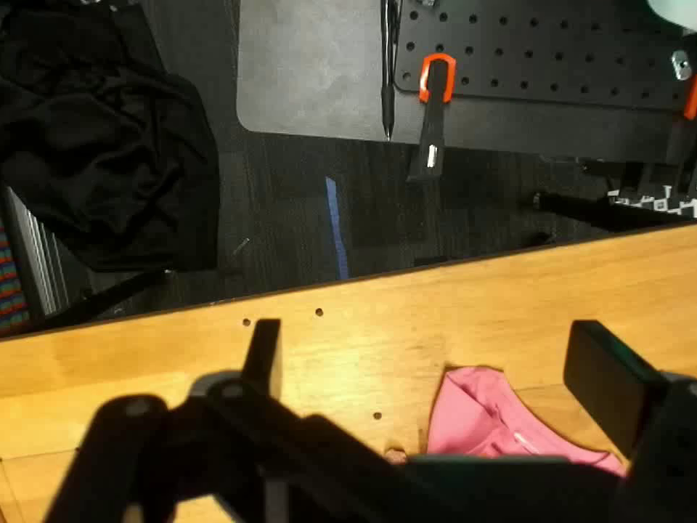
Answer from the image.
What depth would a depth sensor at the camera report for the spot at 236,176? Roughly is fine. About 1.5 m
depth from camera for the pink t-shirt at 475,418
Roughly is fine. About 0.6 m
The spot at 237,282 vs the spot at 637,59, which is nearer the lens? The spot at 637,59
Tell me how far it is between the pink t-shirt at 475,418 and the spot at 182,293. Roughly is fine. About 1.2 m
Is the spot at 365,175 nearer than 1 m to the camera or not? No
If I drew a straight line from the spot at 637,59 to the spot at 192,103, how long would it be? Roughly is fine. About 1.2 m
